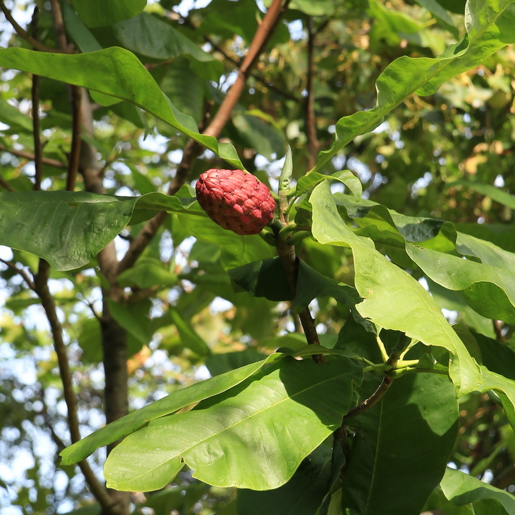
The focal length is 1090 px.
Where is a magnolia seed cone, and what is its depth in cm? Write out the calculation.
Location: (235, 200)
Endpoints: (198, 180), (271, 220)
Size in pixels = √((271 - 198)² + (220 - 180)²) = 83 px
True size ≈ 8.3 cm
Depth = focal length × true size / size in pixels = 1090 × 8.3 / 83 = 109.0 cm
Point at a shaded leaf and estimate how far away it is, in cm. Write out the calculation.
Location: (242, 430)
Endpoints: (109, 481), (360, 373)
Size in pixels = √((360 - 109)² + (481 - 373)²) = 273 px
True size ≈ 25.3 cm
Depth = focal length × true size / size in pixels = 1090 × 25.3 / 273 = 101.0 cm
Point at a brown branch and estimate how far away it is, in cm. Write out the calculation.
Location: (65, 377)
Endpoints: (38, 263), (103, 507)
Size in pixels = √((103 - 38)² + (507 - 263)²) = 253 px
True size ≈ 35.7 cm
Depth = focal length × true size / size in pixels = 1090 × 35.7 / 253 = 153.8 cm
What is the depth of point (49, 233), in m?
1.09
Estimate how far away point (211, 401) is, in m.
1.05
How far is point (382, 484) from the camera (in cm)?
113.0
